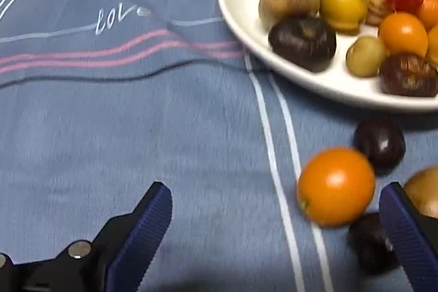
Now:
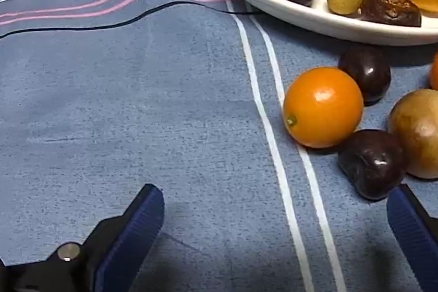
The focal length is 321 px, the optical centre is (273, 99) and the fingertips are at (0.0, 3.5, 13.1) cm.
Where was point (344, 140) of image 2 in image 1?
[354, 220]
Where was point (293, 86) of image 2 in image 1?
[307, 168]
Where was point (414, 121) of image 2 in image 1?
[424, 202]
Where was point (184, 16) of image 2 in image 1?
[201, 76]
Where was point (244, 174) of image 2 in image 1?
[258, 248]
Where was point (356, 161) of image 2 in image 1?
[366, 244]
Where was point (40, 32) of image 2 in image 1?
[57, 81]
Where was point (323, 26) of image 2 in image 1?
[340, 97]
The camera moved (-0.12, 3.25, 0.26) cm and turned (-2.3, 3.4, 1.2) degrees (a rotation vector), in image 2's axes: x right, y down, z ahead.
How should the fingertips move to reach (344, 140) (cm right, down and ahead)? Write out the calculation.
Same point in image 1: (354, 220)
Lens distortion: too large to triangulate
Estimated depth ≈ 14.2 cm
Right of the camera = (x - centre x) · depth / focal length = (344 - 273) · 14.2 / 321 = 3.1 cm
Down from the camera = (y - centre y) · depth / focal length = (140 - 99) · 14.2 / 321 = 1.8 cm
From the fingertips = (right, down, depth) - fingertips = (3.1, 1.8, 14.2) - (0.0, 3.5, 13.1) = (3.1, -1.7, 1.1) cm
Between the fingers? maybe
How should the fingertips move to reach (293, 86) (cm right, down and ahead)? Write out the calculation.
Same point in image 1: (307, 168)
Lens distortion: small
With the camera's turn undone = (307, 168) rotated by (2.3, -3.4, -1.2) degrees = (289, 154)
Parallax in y = 154 - 86 = 68 px
Pixels from centre = 154 - 99 = 55 px
Depth = (focal length · move down - pixels from centre · move ahead) / parallax = (321 · 3.25 - 55 · 0.26) / 68 = (1043.25 - 14.3) / 68 = 1028.95 / 68 = 15.1 cm
Right of the camera = (x - centre x) · depth / focal length = (293 - 273) · 15.1 / 321 = 0.9 cm
Down from the camera = (y - centre y) · depth / focal length = (86 - 99) · 15.1 / 321 = -0.6 cm
From the fingertips = (right, down, depth) - fingertips = (0.9, -0.6, 15.1) - (0.0, 3.5, 13.1) = (0.9, -4.1, 2.0) cm
Between the fingers? no
